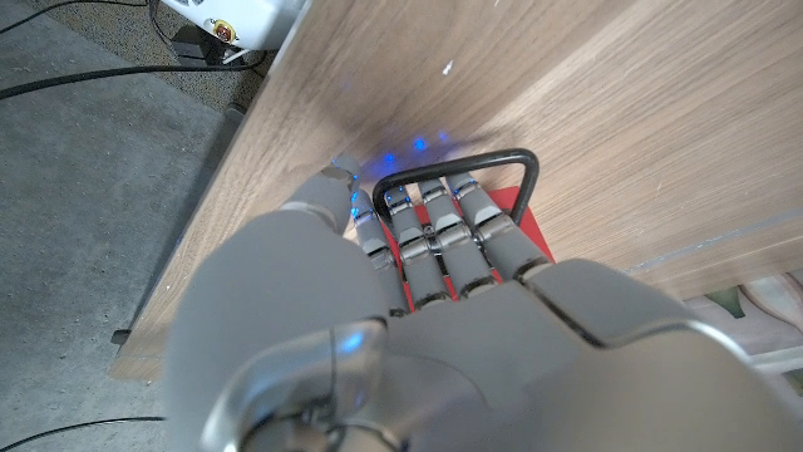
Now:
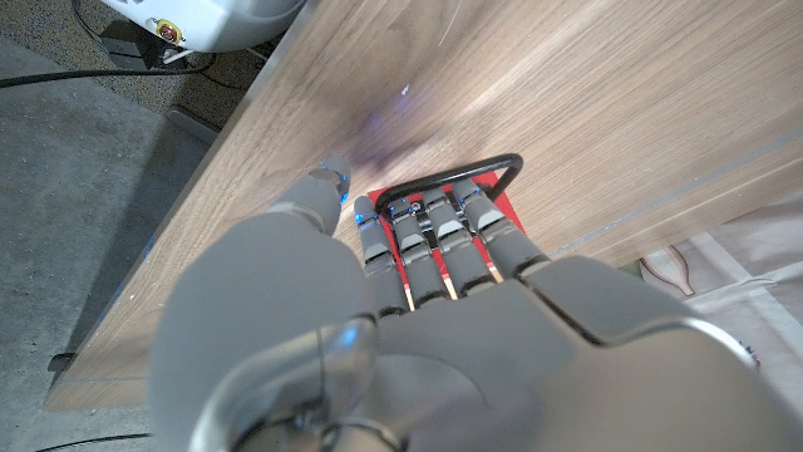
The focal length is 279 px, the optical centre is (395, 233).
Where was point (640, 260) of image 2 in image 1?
[738, 287]
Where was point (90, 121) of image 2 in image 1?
[162, 118]
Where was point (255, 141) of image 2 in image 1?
[272, 132]
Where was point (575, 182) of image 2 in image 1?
[664, 189]
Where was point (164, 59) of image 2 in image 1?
[224, 60]
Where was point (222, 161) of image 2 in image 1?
[240, 154]
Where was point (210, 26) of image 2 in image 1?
[260, 24]
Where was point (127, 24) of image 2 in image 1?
[194, 28]
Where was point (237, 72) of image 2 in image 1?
hidden
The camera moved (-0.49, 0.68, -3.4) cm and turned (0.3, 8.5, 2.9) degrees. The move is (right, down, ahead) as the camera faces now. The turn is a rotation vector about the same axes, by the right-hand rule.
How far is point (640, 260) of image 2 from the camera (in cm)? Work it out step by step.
Match in image 1: (738, 287)
Lens distortion: small
Corrected for the turn = (738, 287) rotated by (-0.3, -8.5, -2.9) degrees = (652, 267)
Parallax in x = 652 - 640 = 12 px
Pixels from centre = 652 - 395 = 257 px
Depth = (focal length * move right - pixels from centre * move ahead) / parallax = (279 * (-0.49) - 257 * (-3.4)) / 12 = (-136.71 - (-873.8)) / 12 = 737.09 / 12 = 61.4 cm
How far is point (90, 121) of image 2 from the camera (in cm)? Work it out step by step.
Match in image 1: (162, 118)
Lens distortion: small, but non-square pixels can throw off triangulation
Depth: about 80.5 cm
